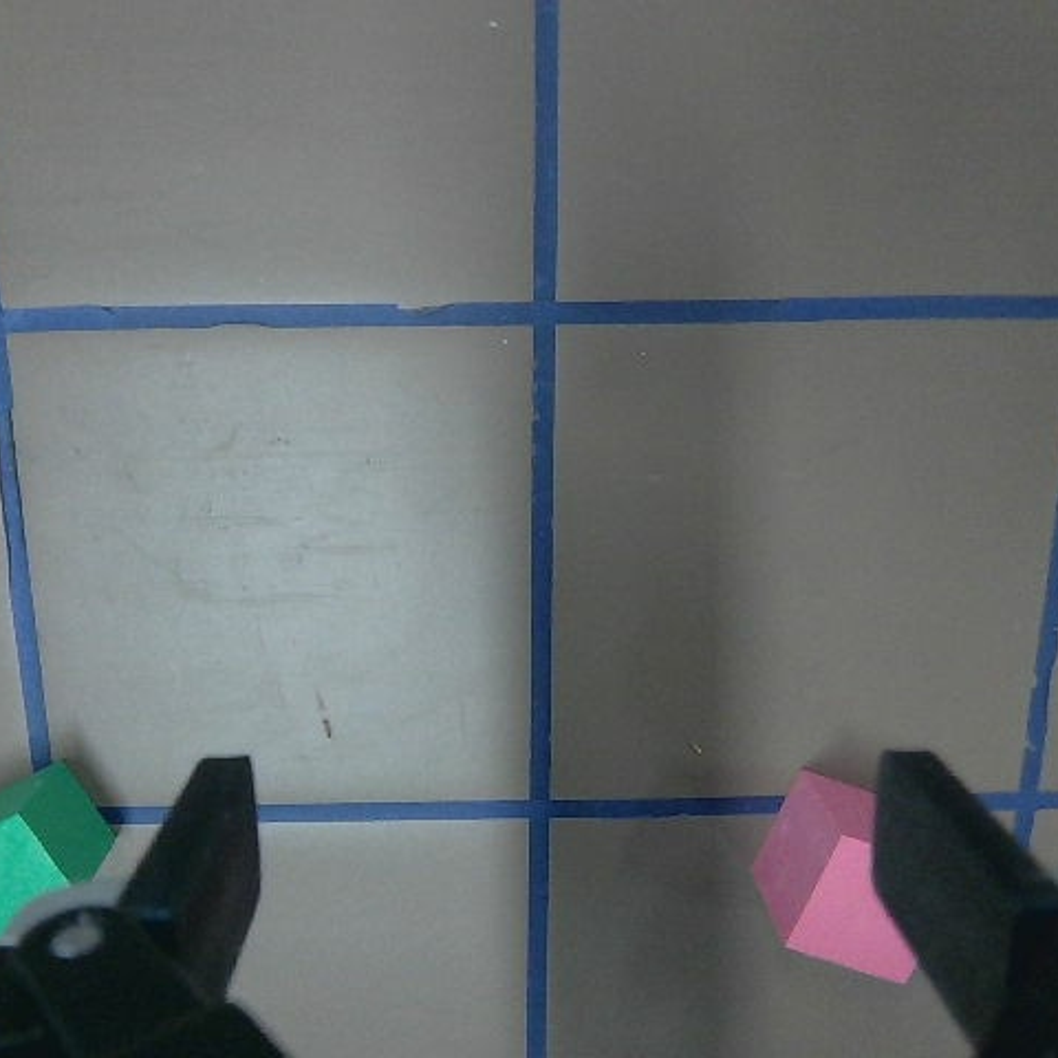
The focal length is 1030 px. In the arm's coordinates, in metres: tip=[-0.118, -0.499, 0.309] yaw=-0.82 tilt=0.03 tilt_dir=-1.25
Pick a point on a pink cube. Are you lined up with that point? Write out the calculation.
Pink cube: pixel (812, 869)
Spot straight below the gripper: (510, 462)
Gap right in the picture ≈ 0.129 m
Gap up in the picture ≈ -0.178 m
Picture right, in the arm's axes = (cos(yaw), sin(yaw)) = (cos(-0.82), sin(-0.82)) = (0.682, -0.731)
Picture up, in the arm's axes = (-sin(yaw), cos(yaw)) = (0.731, 0.682)
Move = gap right × picture right + gap up × picture up = 0.129 × (0.682, -0.731) + (-0.178) × (0.731, 0.682) = (-0.042, -0.216) m
New position = tip + move = (-0.118, -0.499) + (-0.042, -0.216) = (-0.160, -0.715) m
Length of the move = √((-0.042)² + (-0.216)²) = 0.220 m
Lined up (within 0.02 m)? 0.220 ≥ 0.02, so no
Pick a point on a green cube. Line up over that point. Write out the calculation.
Green cube: pixel (38, 836)
Spot straight below the gripper: (510, 462)
Gap right in the picture ≈ -0.210 m
Gap up in the picture ≈ -0.155 m
Picture right, in the arm's axes = (cos(yaw), sin(yaw)) = (cos(-0.82), sin(-0.82)) = (0.682, -0.731)
Picture up, in the arm's axes = (-sin(yaw), cos(yaw)) = (0.731, 0.682)
Move = gap right × picture right + gap up × picture up = -0.210 × (0.682, -0.731) + (-0.155) × (0.731, 0.682) = (-0.257, 0.048) m
New position = tip + move = (-0.118, -0.499) + (-0.257, 0.048) = (-0.375, -0.451) m
Length of the move = √((-0.257)² + 0.048²) = 0.261 m
Already lined up (within 0.02 m)? 0.261 ≥ 0.02, so no
